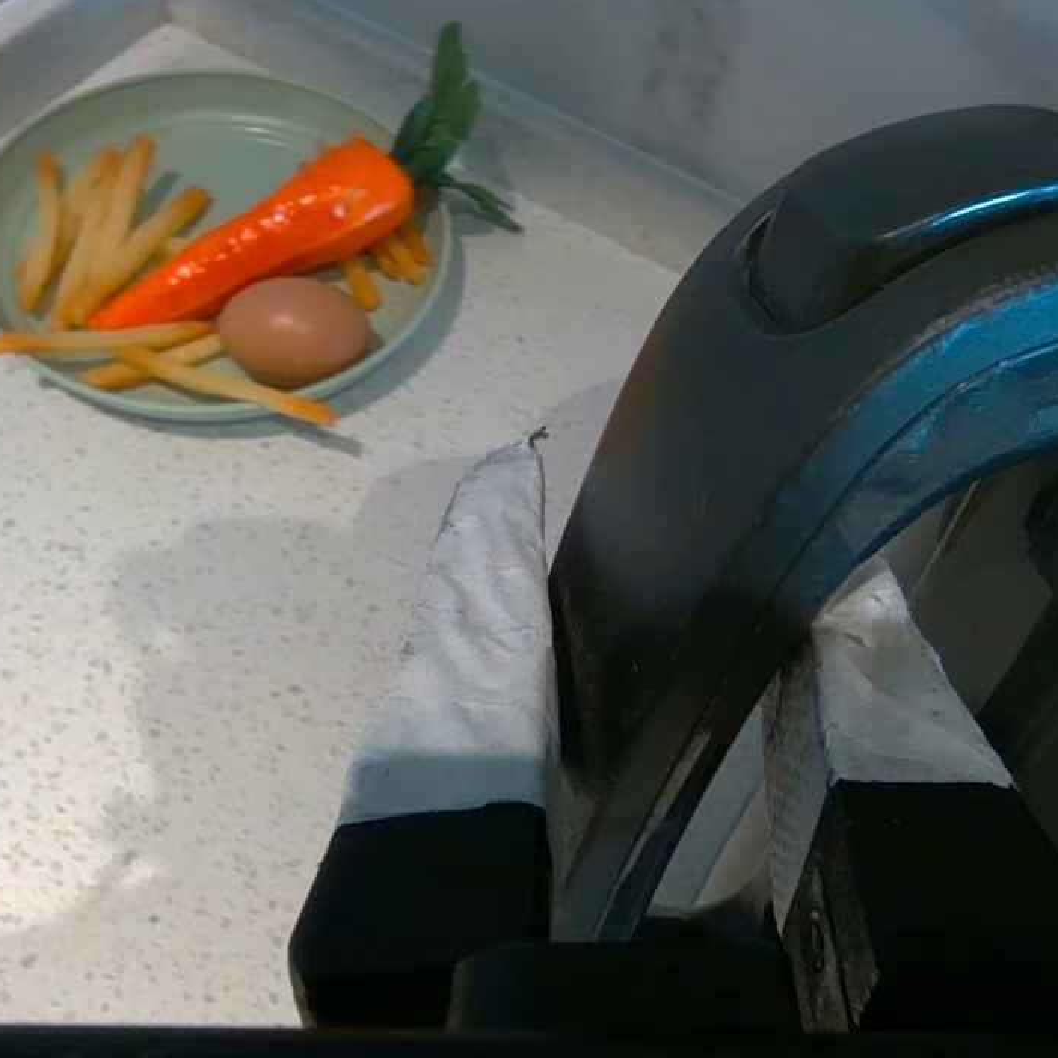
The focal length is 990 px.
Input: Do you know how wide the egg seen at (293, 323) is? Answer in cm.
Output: The egg seen at (293, 323): about 5.4 cm.
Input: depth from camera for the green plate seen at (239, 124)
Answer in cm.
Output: Close to 46.4 cm.
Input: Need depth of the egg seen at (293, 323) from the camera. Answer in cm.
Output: Approximately 39.0 cm.
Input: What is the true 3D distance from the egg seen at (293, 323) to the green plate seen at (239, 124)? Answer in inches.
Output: roughly 5.6 in
